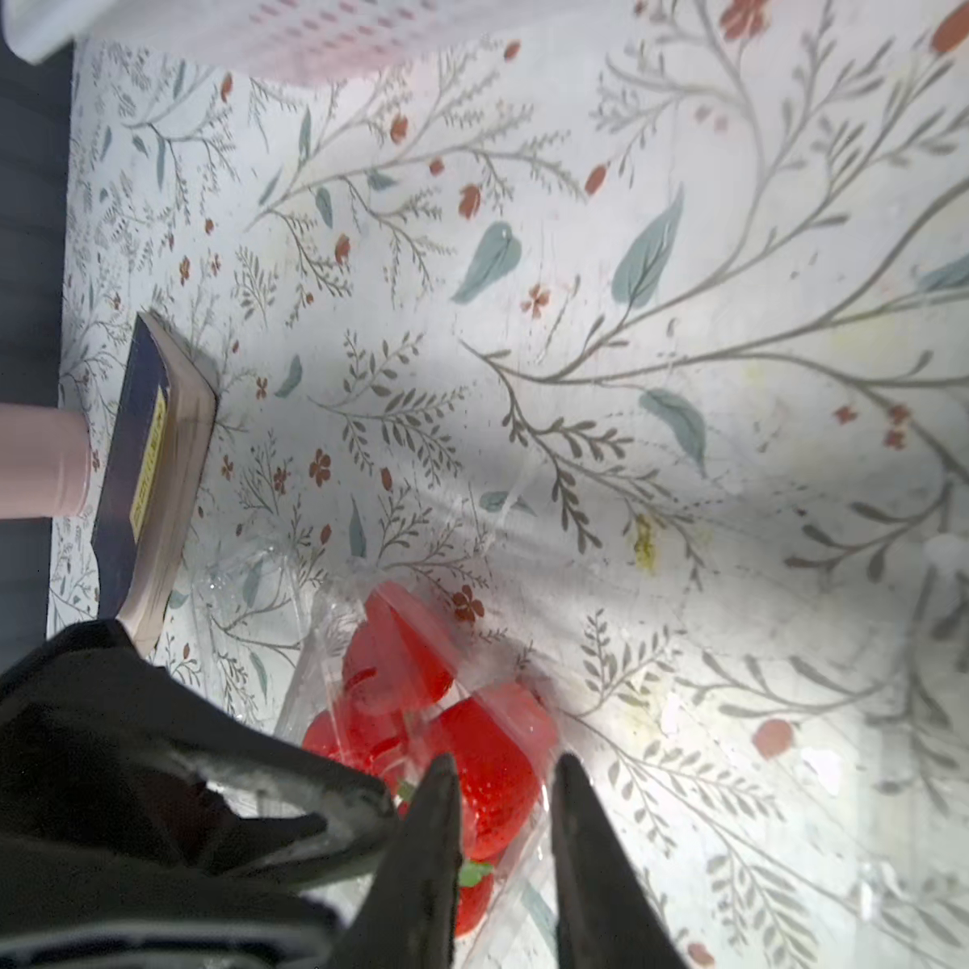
Input: How far must I translate sideways so my jaws align with the strawberry seen at (497, 778)?
Output: left by 0.004 meters
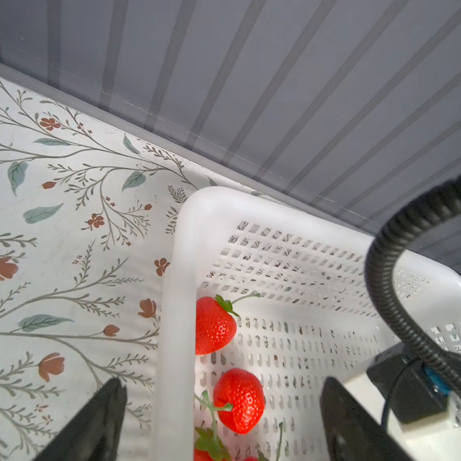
Input: How far must I translate sideways so my jaws align with the strawberry seen at (238, 389)?
Output: right by 0.013 meters
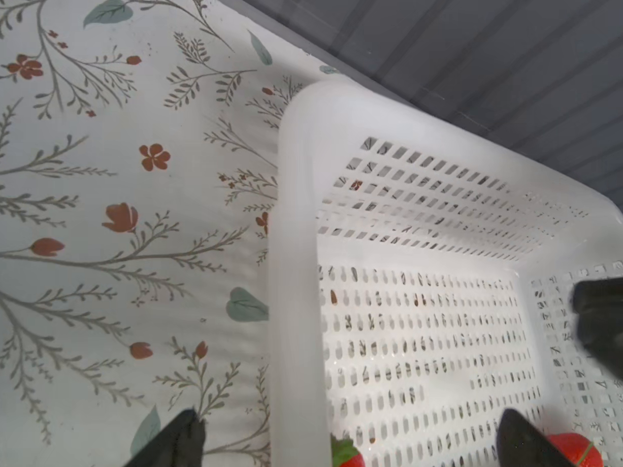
Input: How far must I translate sideways so my jaws align with the strawberry seen at (572, 443)?
Options: right by 0.187 meters | left by 0.187 meters
Output: right by 0.187 meters
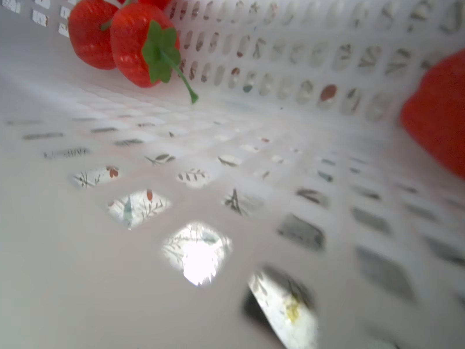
Input: How far must I translate sideways so my jaws align with the strawberry seen at (91, 12)?
Options: right by 0.068 meters | left by 0.068 meters
Output: left by 0.068 meters
